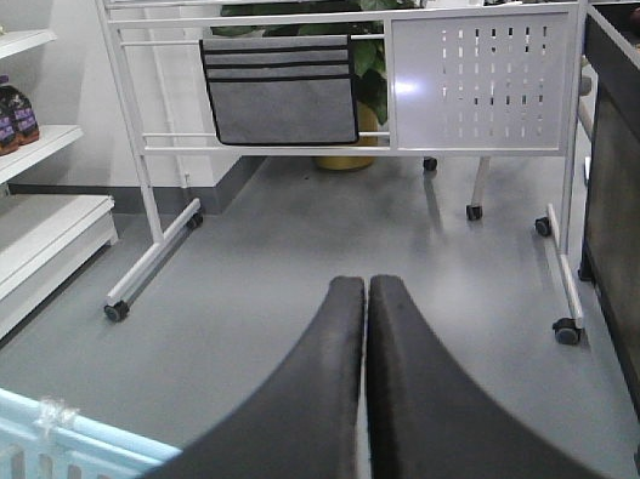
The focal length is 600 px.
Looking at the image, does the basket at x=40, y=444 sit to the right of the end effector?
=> no
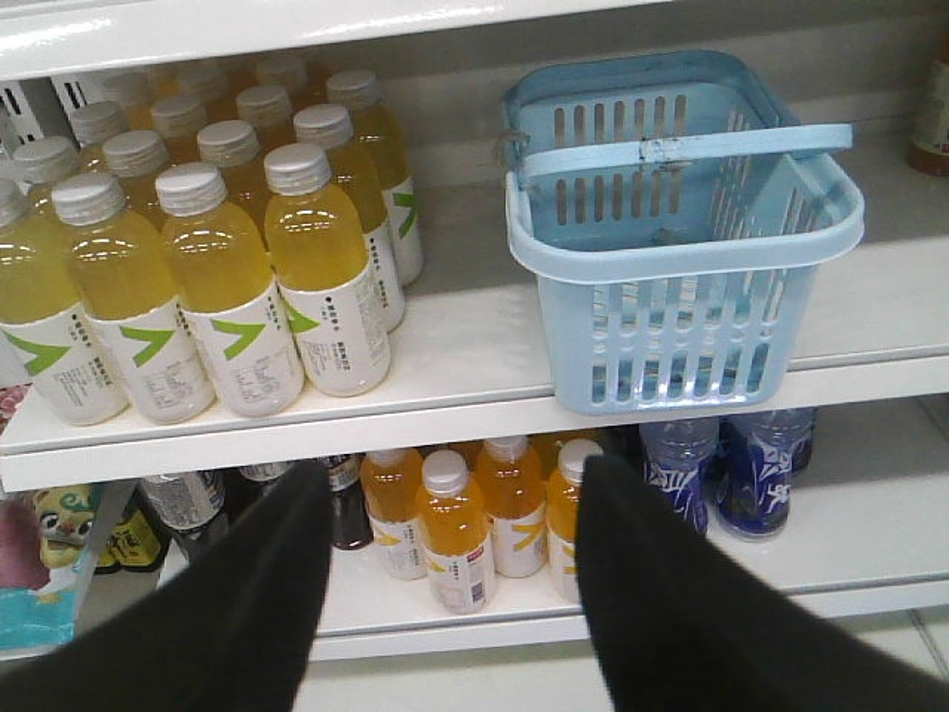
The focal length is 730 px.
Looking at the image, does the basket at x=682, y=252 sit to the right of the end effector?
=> yes
